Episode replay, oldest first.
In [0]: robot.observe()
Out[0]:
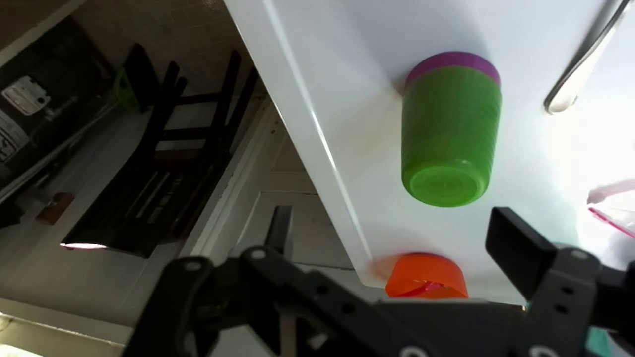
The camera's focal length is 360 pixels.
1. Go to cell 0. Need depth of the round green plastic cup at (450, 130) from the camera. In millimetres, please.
234 mm
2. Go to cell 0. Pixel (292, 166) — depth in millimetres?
1315 mm
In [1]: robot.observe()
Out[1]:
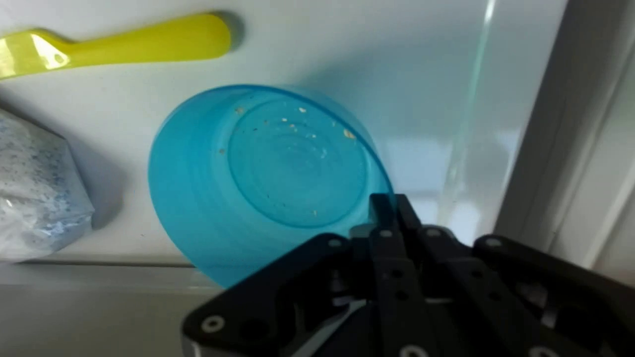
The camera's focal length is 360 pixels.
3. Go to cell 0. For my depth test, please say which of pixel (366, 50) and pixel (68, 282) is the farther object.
pixel (68, 282)
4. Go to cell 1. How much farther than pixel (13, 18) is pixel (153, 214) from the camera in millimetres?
68 mm
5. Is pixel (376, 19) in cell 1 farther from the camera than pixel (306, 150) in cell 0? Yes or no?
no
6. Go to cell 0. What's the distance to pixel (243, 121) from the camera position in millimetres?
1503 mm
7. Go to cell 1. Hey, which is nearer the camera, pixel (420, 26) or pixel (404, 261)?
pixel (404, 261)
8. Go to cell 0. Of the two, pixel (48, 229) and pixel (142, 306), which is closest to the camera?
pixel (142, 306)
